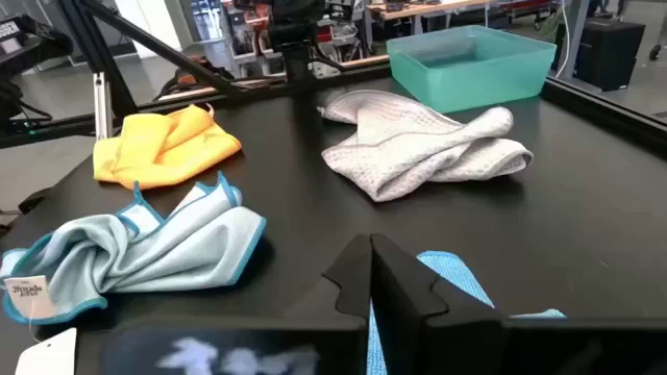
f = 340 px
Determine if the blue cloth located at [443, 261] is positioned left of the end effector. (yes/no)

No

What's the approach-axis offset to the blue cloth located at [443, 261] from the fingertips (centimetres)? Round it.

Around 9 cm forward.

